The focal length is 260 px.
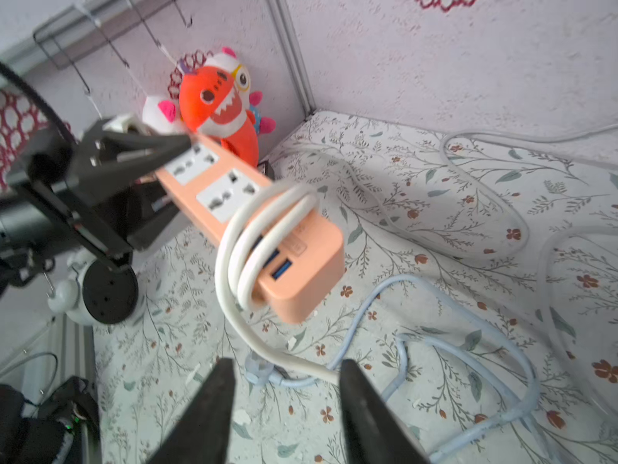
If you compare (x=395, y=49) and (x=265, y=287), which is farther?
(x=395, y=49)

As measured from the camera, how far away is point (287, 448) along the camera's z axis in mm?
280

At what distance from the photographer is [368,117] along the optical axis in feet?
2.078

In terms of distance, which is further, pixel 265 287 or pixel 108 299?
pixel 108 299

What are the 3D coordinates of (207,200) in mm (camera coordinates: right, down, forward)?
(-63, -18, 155)

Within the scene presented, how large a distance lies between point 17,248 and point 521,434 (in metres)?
0.418

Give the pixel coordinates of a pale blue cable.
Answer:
(404,278)

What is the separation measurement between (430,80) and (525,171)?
20.9 centimetres

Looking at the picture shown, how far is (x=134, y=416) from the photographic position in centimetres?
35.1

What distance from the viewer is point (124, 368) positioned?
404mm

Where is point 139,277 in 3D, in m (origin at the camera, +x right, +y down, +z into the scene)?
(-0.372, 0.091, 0.535)

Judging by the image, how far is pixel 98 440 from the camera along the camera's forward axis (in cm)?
34.9

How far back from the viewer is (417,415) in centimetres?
26.6

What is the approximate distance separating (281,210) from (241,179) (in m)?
0.049

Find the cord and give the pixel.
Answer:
(239,248)

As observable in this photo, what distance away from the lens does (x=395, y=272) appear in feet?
1.186

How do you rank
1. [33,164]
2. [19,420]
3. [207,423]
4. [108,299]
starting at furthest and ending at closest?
[108,299]
[19,420]
[33,164]
[207,423]

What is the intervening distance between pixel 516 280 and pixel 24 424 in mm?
631

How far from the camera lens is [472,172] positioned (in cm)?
41.9
